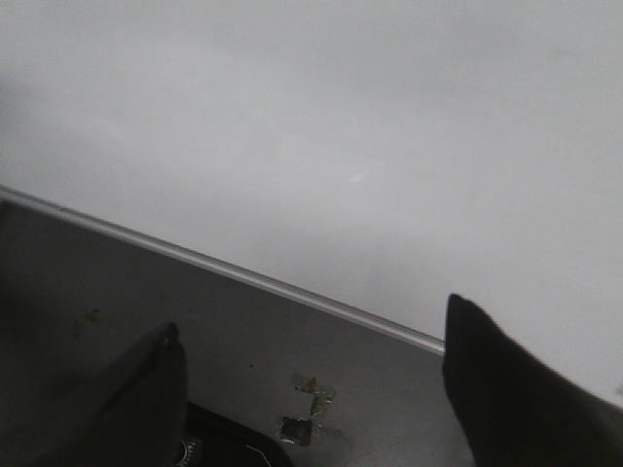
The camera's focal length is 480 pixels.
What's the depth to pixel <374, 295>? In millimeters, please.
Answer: 407
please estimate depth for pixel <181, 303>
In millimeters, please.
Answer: 1151
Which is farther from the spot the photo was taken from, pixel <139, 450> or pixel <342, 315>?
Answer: pixel <342, 315>
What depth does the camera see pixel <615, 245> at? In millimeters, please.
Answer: 307
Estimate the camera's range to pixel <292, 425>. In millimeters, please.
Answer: 1041
